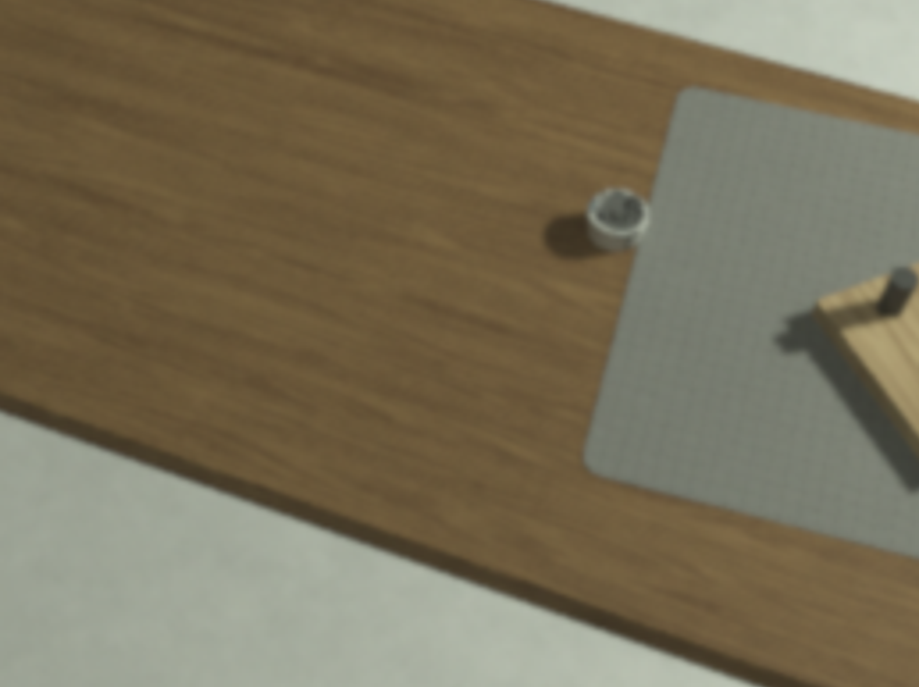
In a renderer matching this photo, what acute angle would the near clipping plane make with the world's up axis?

54 degrees

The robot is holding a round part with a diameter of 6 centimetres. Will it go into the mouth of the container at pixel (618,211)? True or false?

false

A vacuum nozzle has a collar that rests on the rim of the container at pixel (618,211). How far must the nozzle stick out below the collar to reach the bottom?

2 centimetres

